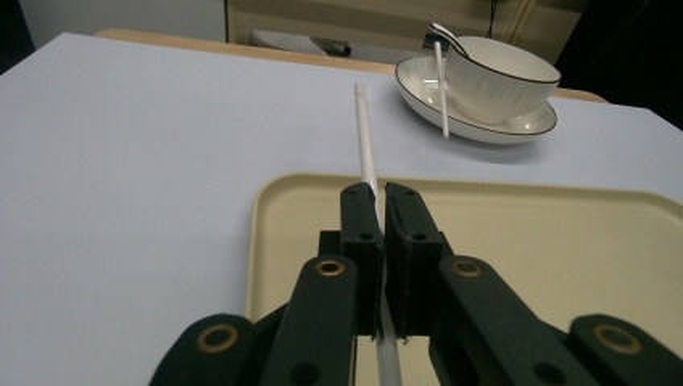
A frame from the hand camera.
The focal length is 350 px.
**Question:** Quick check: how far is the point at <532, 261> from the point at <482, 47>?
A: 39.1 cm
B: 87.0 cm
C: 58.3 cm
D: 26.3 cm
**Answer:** D

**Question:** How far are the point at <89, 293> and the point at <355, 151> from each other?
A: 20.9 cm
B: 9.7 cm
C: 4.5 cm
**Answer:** A

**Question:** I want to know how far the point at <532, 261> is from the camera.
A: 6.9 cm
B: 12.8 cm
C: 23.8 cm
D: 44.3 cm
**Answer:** C

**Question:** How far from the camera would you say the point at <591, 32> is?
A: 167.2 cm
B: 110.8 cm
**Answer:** B

